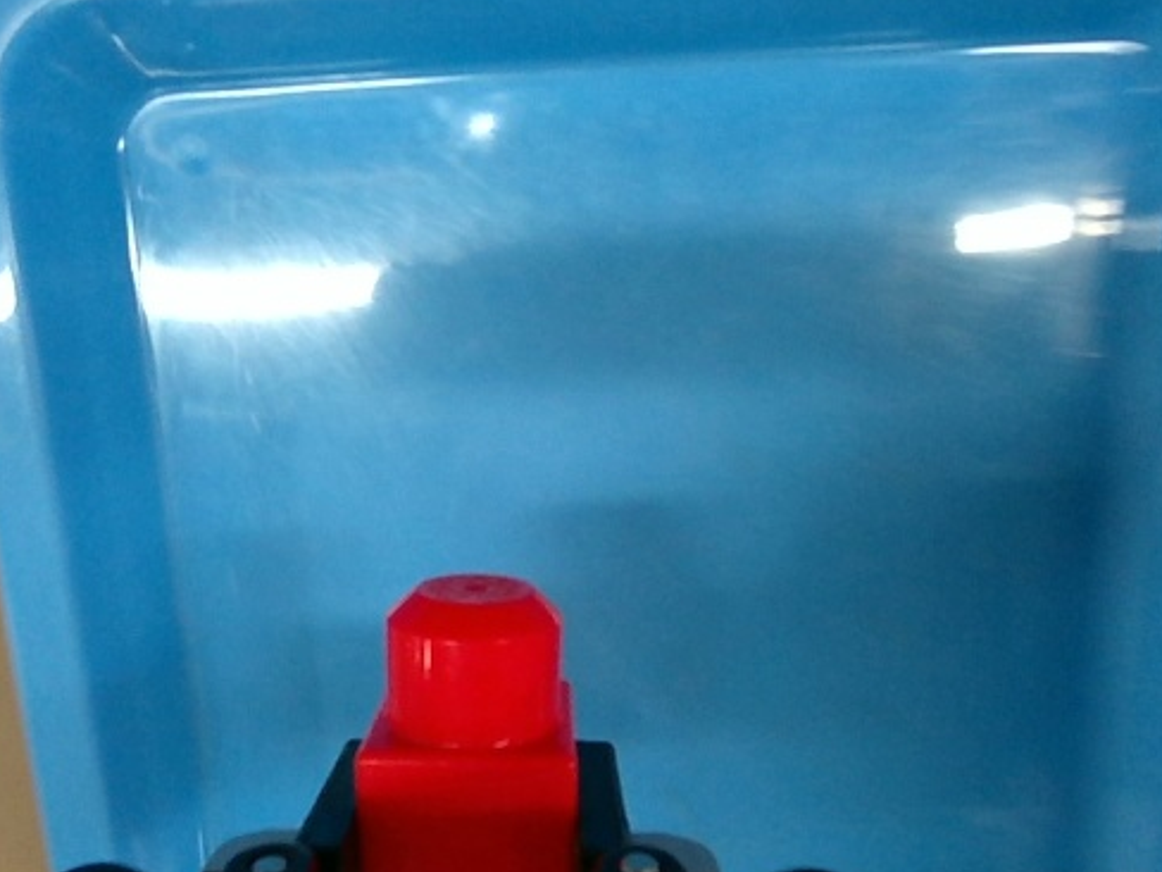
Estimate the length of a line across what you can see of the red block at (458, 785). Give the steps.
Physical size ≈ 3.0 cm
Edges: (358, 785), (577, 785)
Size in the image = 577 - 358 = 219 px
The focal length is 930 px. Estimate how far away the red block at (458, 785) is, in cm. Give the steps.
Distance from the camera = focal length * physical size / size in the image = 930 * 3.0 / 219 = 12.7 cm
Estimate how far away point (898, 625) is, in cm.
21.2
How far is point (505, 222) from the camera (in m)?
0.193
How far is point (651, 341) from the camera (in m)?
0.199
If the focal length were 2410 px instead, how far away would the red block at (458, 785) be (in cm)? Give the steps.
Distance from the camera = focal length * physical size / size in the image = 2410 * 3.0 / 219 = 33.0 cm
